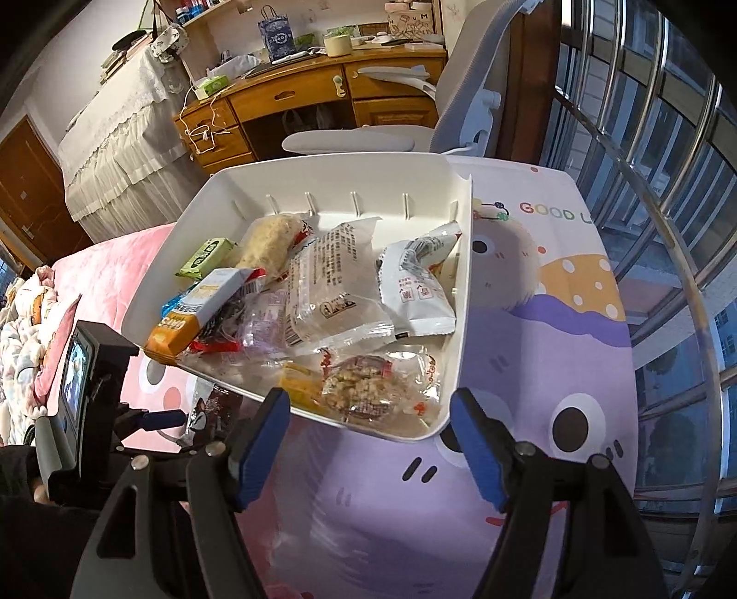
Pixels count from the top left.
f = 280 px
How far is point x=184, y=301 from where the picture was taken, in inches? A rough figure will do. 8
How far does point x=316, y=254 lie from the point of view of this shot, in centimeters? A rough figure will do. 23
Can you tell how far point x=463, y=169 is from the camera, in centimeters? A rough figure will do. 35
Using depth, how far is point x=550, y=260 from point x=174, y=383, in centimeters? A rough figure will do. 45
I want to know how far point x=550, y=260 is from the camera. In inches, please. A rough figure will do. 10
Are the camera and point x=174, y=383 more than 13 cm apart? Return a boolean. True
